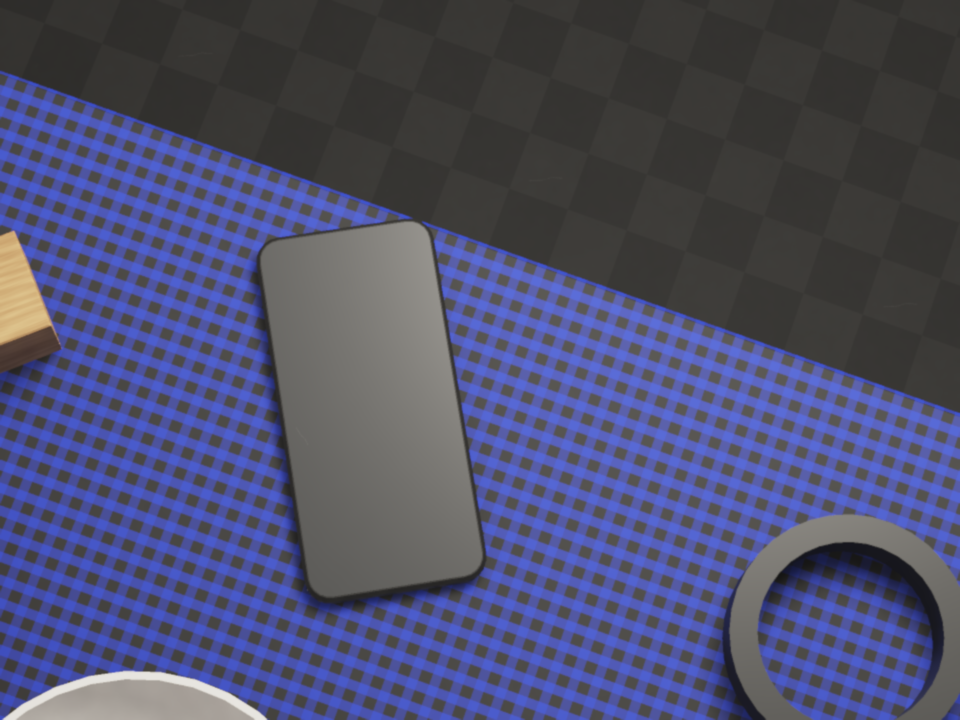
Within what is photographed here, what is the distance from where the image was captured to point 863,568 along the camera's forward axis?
115.3cm

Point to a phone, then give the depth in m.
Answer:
(370, 411), 1.152 m

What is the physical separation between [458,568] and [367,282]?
12.7cm

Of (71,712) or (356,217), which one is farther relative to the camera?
(356,217)

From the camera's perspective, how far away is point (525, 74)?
216.1 centimetres

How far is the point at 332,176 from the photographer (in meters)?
2.136

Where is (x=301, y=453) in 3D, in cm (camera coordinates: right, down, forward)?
(-7.4, 3.9, 114.7)

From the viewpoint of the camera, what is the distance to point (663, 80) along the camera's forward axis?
2164 millimetres

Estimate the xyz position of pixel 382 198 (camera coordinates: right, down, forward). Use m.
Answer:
(-0.075, -0.124, 2.134)

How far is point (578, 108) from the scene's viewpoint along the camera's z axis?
2.157 metres

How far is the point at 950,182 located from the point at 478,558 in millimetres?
1101

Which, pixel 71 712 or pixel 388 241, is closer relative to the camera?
pixel 71 712

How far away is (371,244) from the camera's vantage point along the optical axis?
1168 millimetres

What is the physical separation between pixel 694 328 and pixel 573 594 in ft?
0.410

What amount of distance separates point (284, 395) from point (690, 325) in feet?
0.571

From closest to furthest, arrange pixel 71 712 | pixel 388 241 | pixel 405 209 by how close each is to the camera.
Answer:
pixel 71 712, pixel 388 241, pixel 405 209

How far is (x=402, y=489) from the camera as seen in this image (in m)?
1.145

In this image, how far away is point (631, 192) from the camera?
214.3 cm
